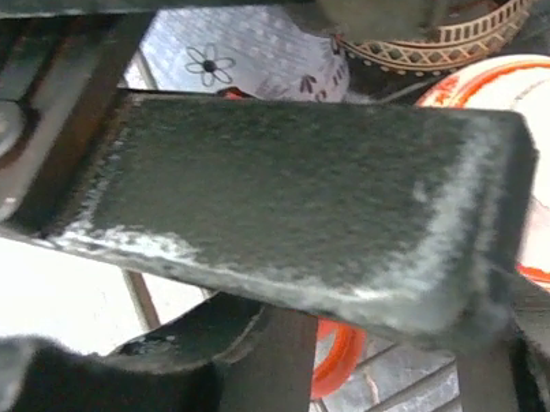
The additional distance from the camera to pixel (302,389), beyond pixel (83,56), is 35 millimeters.
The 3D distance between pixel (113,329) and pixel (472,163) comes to 226 millimeters.
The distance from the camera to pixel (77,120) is 77 millimeters.
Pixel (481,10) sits 210 millimeters from the camera.
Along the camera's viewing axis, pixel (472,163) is 51 millimeters out.
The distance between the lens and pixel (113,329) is 256 millimeters.
